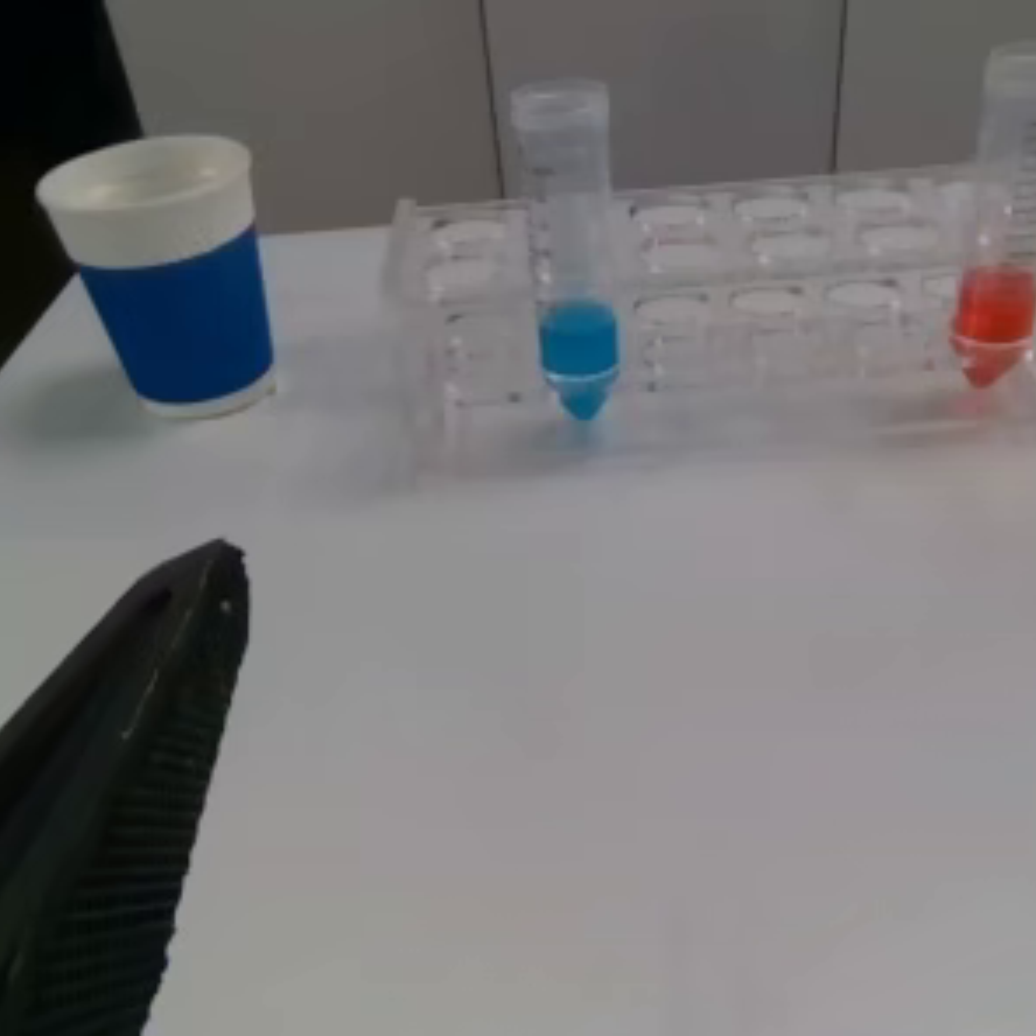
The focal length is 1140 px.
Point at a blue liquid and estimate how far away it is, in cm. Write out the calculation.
Pixel: (579, 348)
Edges: (579, 302), (579, 418)
Apparent size = 418 - 302 = 116 px
True size ≈ 4.0 cm
Depth = focal length * true size / apparent size = 1140 * 4.0 / 116 = 39.3 cm
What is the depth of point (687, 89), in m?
1.284
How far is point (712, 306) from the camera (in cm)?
39.1
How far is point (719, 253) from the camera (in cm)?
39.3
